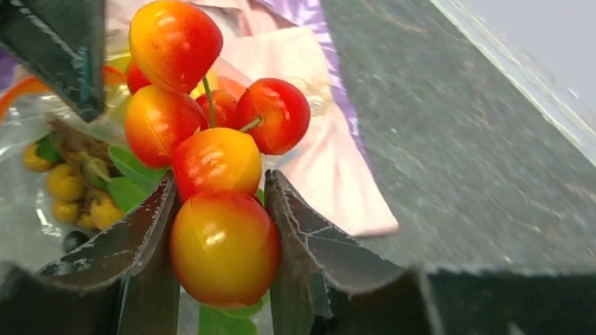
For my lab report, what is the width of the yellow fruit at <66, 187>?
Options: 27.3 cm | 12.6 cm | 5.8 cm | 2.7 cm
2.7 cm
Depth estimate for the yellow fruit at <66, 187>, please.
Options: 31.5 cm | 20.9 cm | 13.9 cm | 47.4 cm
31.5 cm
